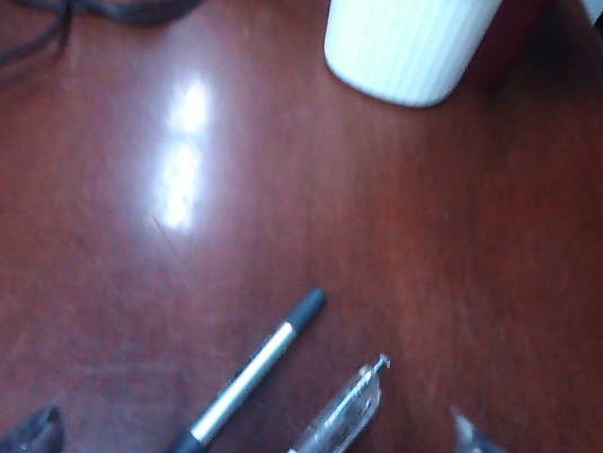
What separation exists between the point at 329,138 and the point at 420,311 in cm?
10.9

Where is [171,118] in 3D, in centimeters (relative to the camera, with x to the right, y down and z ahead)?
(-7.0, -5.8, 27.9)

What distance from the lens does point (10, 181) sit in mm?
247

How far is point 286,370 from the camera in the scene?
0.714 feet

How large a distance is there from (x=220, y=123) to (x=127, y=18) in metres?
0.095

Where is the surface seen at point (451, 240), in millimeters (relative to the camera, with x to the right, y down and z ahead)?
(77, 7, 262)

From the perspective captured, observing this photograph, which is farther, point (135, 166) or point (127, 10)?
point (127, 10)

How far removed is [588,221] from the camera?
281 millimetres

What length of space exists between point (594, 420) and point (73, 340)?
0.740ft

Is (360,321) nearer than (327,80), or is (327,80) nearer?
(360,321)

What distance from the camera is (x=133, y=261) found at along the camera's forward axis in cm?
23.4

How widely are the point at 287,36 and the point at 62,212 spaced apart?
175 mm

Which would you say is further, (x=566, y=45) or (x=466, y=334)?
(x=566, y=45)

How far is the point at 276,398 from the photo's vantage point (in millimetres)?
211

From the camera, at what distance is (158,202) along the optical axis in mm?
251

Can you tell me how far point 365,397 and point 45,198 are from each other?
6.81 inches

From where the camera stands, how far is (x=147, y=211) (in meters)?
0.248

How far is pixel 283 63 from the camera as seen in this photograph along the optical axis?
312 mm

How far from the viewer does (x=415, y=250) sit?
0.256 meters

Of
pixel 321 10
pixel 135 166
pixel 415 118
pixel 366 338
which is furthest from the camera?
pixel 321 10

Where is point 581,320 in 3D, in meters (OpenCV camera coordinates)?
(0.136, 0.046, 0.249)

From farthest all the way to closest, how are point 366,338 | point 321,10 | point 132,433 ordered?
point 321,10 → point 366,338 → point 132,433

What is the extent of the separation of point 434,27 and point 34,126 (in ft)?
0.688
